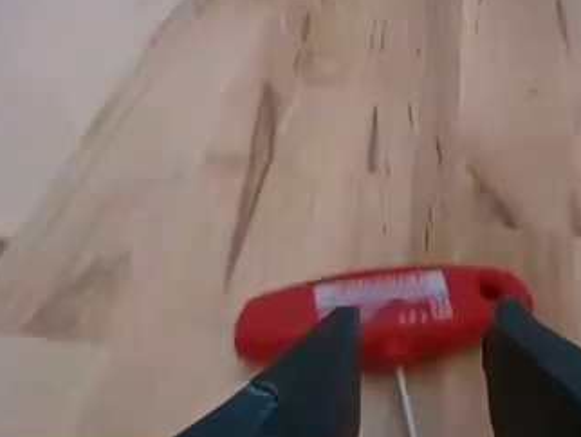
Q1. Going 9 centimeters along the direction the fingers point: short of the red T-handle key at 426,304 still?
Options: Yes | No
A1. No

